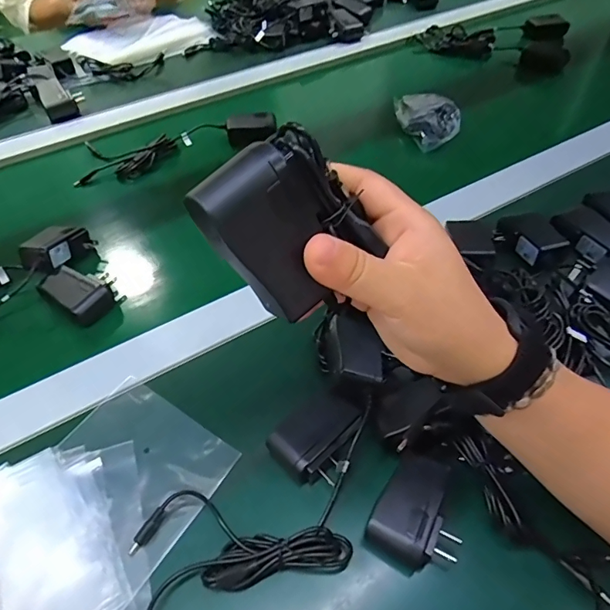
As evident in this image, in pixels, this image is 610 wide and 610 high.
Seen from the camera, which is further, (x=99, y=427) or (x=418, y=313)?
(x=99, y=427)

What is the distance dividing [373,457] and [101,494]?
21.4 cm

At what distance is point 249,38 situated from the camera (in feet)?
2.830

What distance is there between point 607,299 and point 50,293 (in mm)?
536

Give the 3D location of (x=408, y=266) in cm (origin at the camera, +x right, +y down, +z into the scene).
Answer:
(4.7, -1.7, 20.7)

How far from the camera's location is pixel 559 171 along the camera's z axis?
1.142 metres

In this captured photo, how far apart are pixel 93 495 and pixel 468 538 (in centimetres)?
28.5

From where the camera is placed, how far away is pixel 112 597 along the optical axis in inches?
12.22

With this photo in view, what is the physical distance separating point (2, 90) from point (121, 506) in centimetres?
70.4

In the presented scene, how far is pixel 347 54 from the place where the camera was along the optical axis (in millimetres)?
906

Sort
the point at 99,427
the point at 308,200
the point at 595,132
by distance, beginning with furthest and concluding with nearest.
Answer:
the point at 595,132, the point at 99,427, the point at 308,200

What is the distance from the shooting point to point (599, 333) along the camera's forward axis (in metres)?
0.399

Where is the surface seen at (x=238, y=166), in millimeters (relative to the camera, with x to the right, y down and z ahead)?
(-26, -55, 183)

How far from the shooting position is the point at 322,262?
0.195 m

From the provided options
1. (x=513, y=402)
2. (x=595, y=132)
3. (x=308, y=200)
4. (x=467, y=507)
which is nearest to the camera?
(x=308, y=200)

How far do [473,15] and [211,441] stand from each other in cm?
177.6

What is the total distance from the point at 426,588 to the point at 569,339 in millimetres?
231

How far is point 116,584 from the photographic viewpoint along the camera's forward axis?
0.315m

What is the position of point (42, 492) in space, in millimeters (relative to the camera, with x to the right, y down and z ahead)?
(-202, 144, 353)

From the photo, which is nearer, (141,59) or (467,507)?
(467,507)

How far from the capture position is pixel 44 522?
0.338 metres

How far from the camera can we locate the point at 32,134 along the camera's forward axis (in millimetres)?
713

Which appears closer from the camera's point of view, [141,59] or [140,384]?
[140,384]
